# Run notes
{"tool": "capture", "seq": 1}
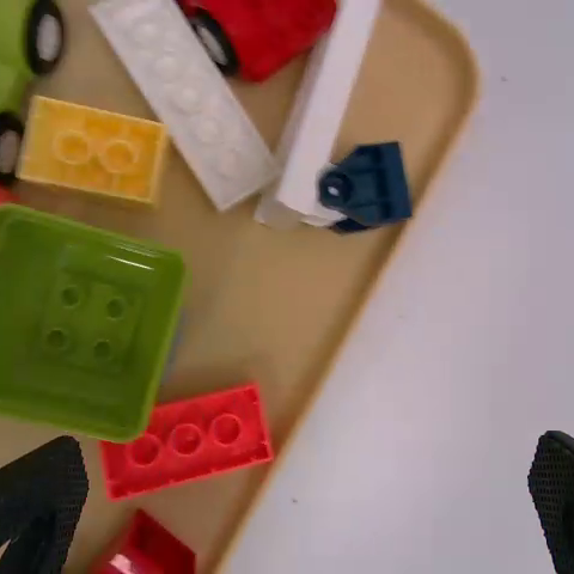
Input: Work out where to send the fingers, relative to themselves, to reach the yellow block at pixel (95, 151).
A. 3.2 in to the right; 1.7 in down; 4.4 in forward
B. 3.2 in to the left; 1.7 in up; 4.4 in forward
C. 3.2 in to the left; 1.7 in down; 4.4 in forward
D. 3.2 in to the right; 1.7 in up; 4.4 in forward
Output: B
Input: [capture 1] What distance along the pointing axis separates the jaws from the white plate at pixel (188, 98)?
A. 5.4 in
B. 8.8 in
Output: A
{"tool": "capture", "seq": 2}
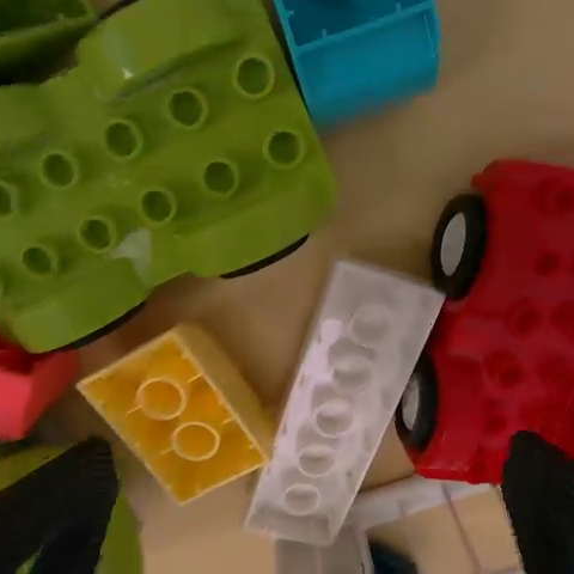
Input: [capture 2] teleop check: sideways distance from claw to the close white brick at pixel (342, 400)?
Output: 0.4 in to the right
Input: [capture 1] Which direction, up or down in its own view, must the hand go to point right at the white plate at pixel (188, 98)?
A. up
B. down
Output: A
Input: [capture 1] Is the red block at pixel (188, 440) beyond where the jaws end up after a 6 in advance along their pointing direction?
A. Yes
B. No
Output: B
